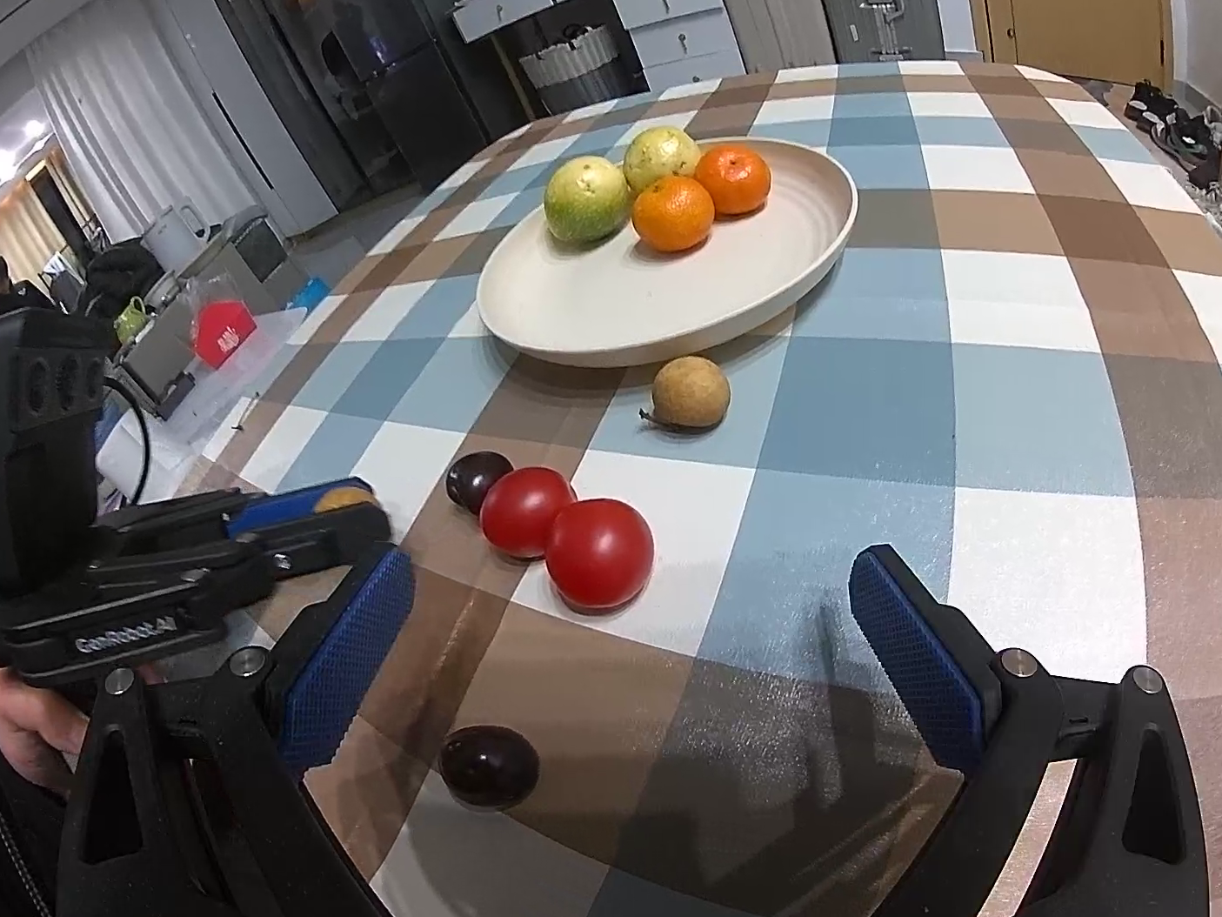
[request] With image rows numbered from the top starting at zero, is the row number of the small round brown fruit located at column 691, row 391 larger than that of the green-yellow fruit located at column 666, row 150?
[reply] Yes.
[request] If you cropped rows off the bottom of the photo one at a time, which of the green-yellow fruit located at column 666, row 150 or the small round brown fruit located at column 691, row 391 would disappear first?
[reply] The small round brown fruit.
